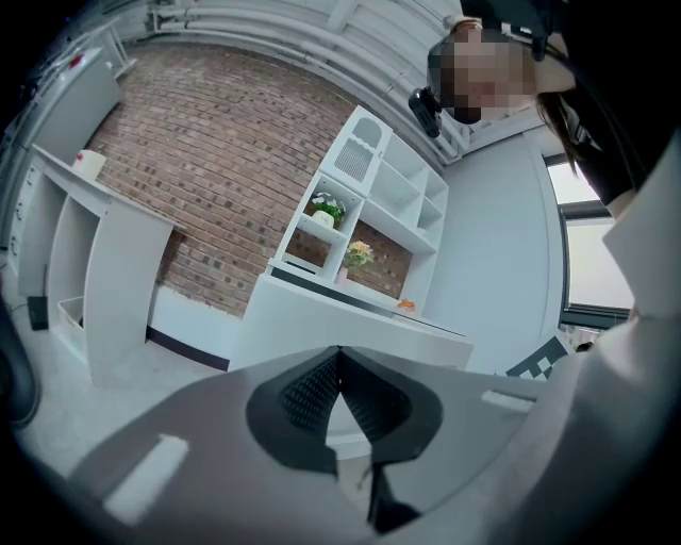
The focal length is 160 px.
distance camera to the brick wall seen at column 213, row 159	75cm
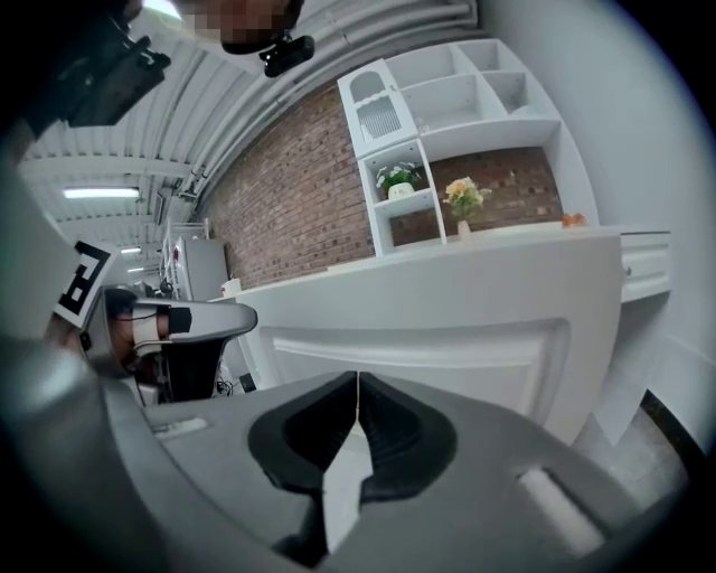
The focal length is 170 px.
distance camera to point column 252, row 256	163cm
